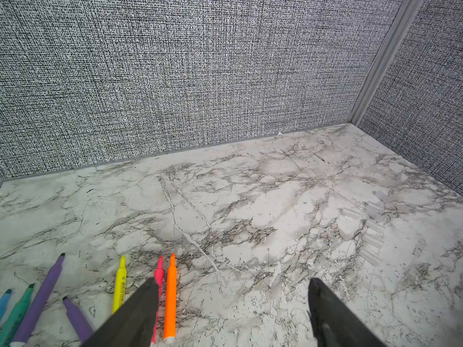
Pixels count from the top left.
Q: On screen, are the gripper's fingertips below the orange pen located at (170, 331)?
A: no
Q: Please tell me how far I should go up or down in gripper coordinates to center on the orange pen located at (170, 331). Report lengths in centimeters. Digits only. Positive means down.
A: 21.4
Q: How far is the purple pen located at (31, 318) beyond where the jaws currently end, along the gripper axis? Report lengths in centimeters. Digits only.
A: 9.5
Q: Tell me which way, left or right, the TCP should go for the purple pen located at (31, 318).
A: left
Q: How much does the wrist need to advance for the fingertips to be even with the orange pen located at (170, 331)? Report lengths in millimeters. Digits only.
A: 87
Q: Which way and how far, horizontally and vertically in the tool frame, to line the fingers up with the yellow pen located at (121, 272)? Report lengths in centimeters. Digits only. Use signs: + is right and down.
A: -17.9, 18.6
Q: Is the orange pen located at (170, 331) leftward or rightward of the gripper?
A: left
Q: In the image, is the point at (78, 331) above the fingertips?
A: no
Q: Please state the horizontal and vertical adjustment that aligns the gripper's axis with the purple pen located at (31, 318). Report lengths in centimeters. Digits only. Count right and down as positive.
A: -27.8, 19.7
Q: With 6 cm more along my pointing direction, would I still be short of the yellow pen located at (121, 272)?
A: yes
